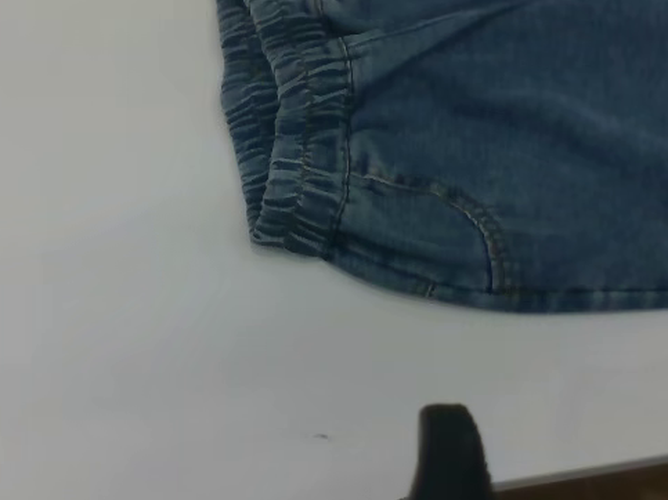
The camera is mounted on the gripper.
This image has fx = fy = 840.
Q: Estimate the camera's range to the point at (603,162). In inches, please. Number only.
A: 18
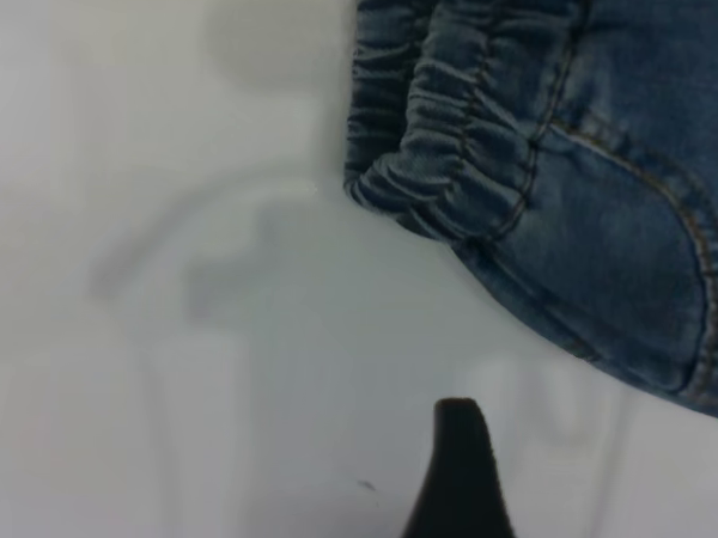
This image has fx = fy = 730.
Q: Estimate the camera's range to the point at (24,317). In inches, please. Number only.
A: 9
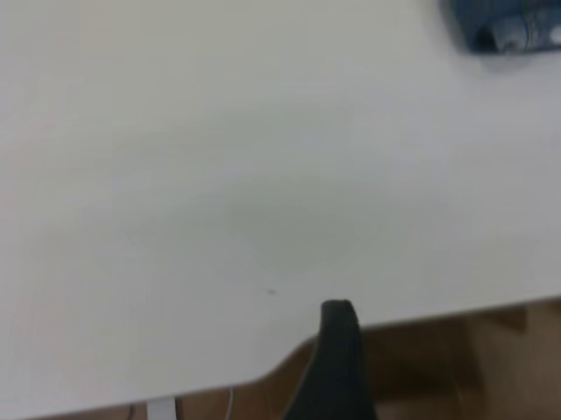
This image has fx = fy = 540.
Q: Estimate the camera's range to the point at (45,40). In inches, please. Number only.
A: 21
